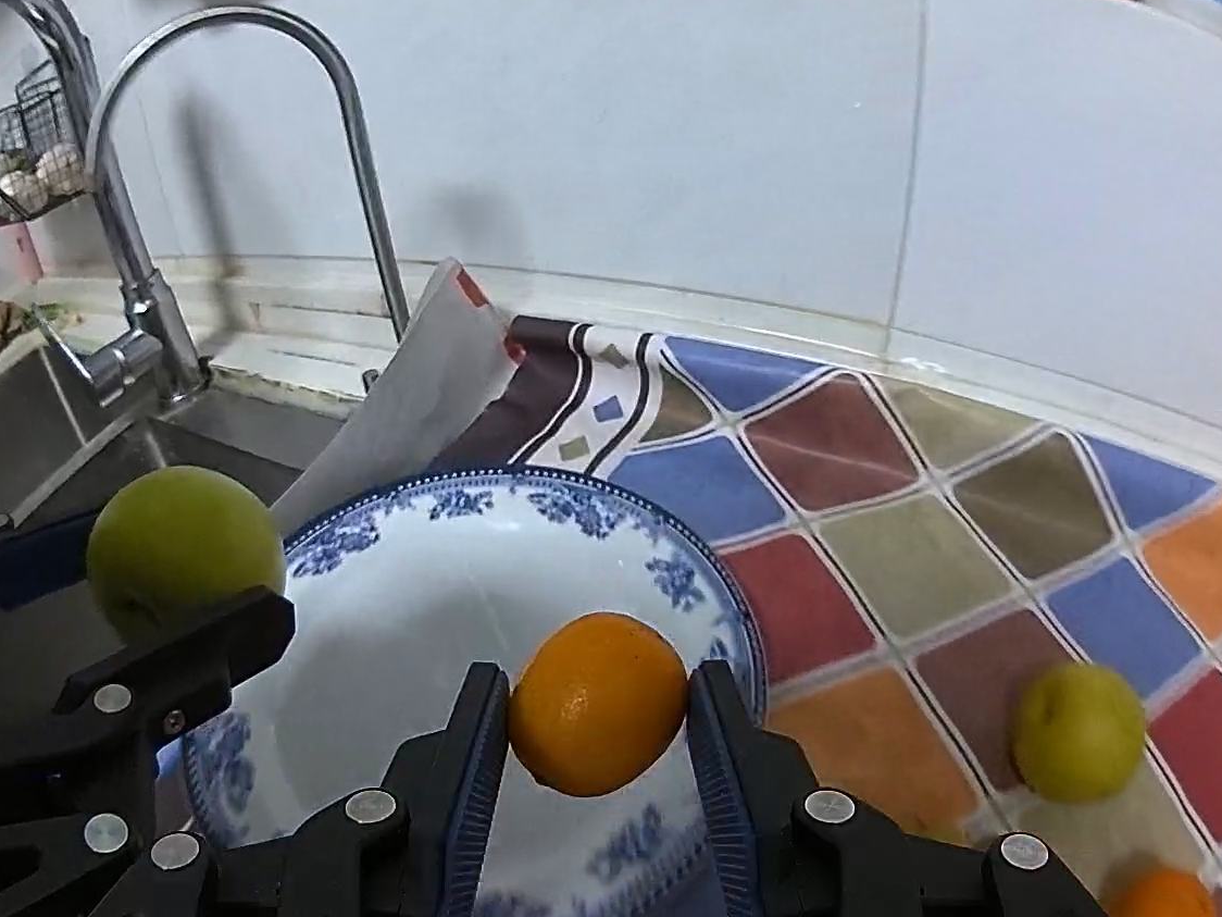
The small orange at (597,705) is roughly 3 cm across.
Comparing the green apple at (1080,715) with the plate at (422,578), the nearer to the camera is the green apple.
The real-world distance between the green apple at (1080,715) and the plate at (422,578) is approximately 26 cm.
